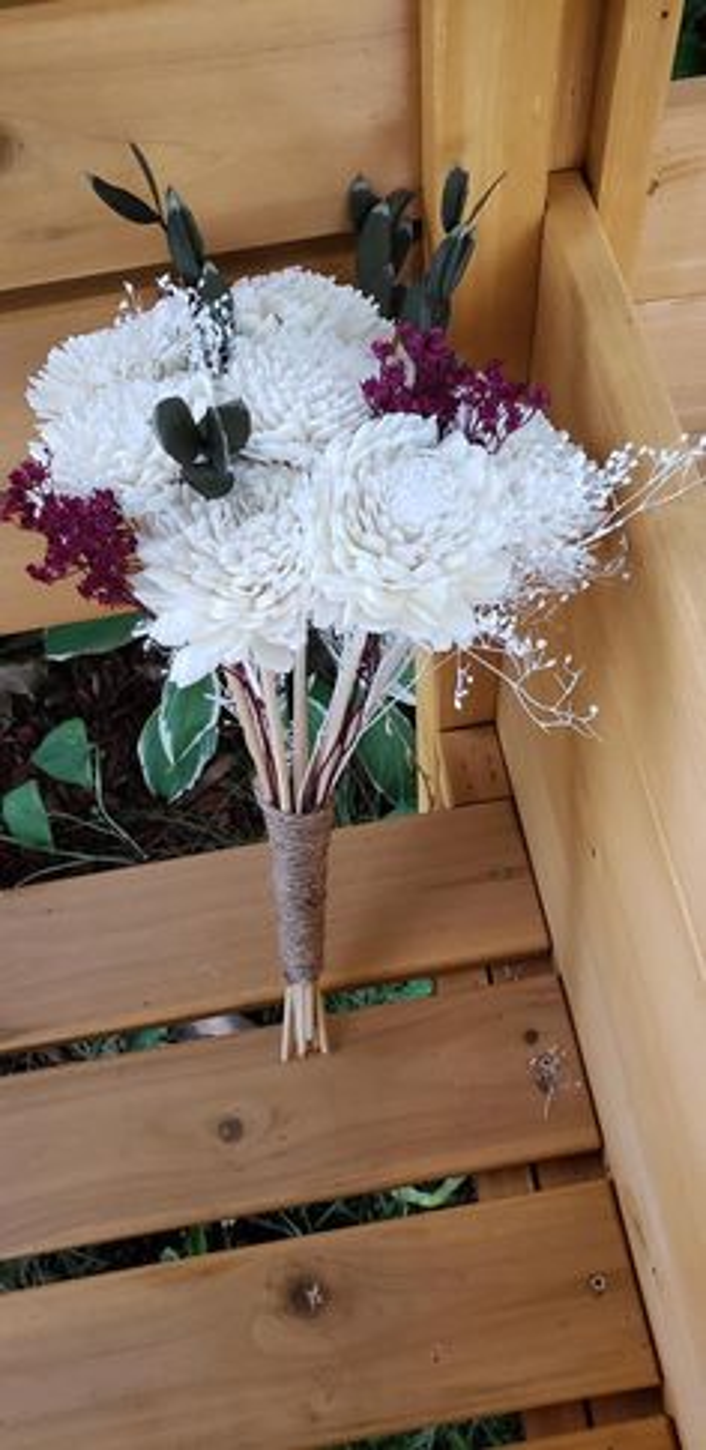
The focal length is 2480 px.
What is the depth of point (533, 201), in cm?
96.1
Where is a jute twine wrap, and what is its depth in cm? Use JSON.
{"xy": [300, 886], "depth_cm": 103.9}
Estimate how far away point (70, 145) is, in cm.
92.7
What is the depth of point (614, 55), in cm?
92.0
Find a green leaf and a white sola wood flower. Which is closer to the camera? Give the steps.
Green leaf: pixel (390, 757), depth ≈ 131.7 cm
White sola wood flower: pixel (408, 533), depth ≈ 83.7 cm
Comparison: 83.7 < 131.7
Answer: white sola wood flower
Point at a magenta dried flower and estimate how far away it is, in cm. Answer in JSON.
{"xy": [447, 387], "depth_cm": 87.0}
